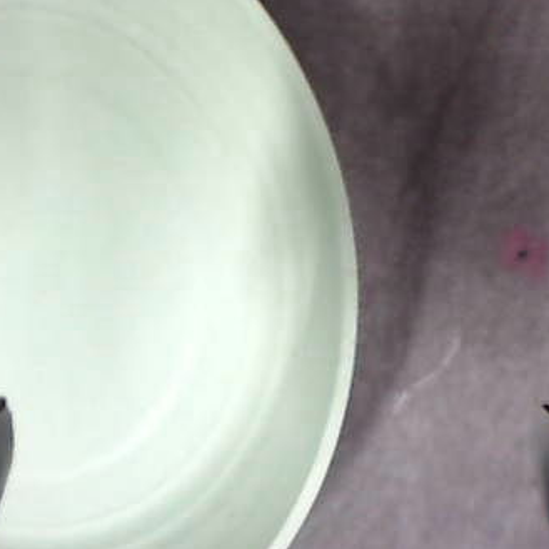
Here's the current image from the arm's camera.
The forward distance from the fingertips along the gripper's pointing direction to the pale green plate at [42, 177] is 84 mm.
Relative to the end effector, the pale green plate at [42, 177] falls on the left.
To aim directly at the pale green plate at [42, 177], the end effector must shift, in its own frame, up.
